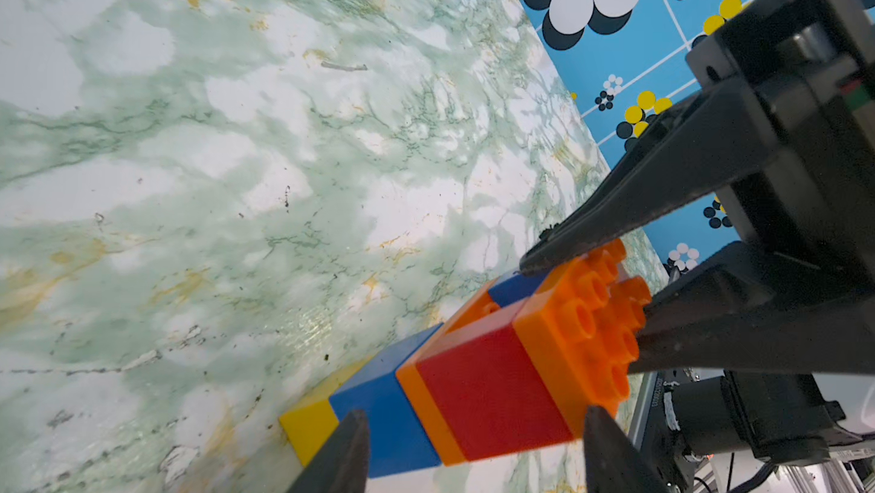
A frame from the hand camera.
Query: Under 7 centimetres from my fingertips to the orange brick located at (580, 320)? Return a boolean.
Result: true
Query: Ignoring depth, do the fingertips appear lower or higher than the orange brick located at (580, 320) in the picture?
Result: lower
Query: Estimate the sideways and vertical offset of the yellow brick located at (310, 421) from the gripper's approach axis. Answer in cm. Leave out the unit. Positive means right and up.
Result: -6.1, -5.5
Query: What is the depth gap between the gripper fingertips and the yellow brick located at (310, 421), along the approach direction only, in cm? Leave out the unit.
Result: 4.2
